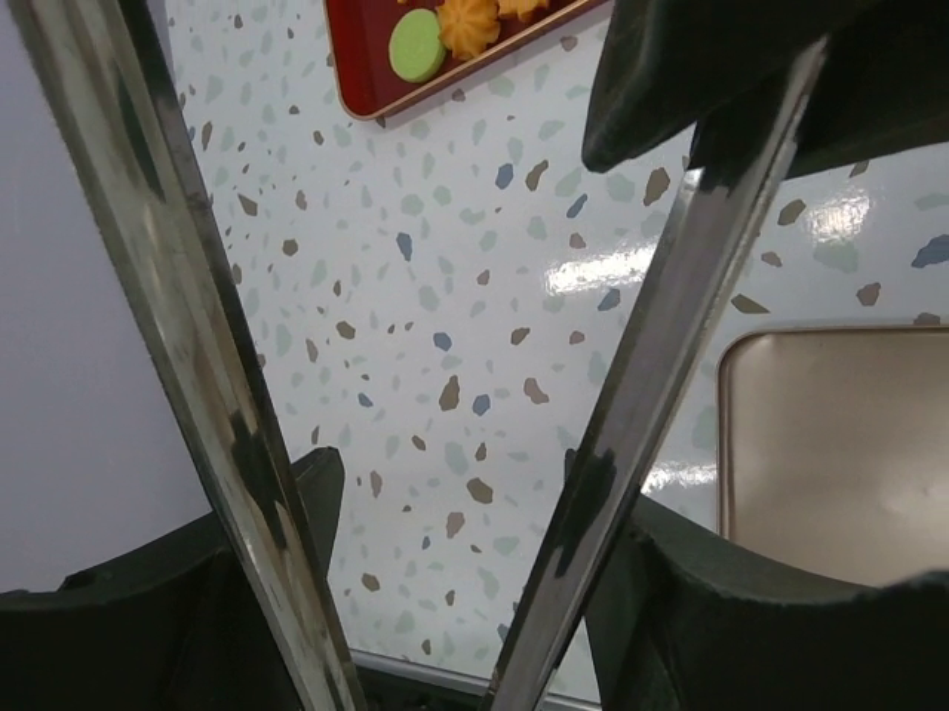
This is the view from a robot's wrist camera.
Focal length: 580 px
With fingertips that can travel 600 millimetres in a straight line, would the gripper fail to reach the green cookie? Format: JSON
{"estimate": false}
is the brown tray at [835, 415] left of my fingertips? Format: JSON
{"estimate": false}
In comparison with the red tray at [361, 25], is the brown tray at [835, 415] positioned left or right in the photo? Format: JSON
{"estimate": "right"}
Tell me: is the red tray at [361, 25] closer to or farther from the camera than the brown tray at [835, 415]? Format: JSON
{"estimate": "farther"}
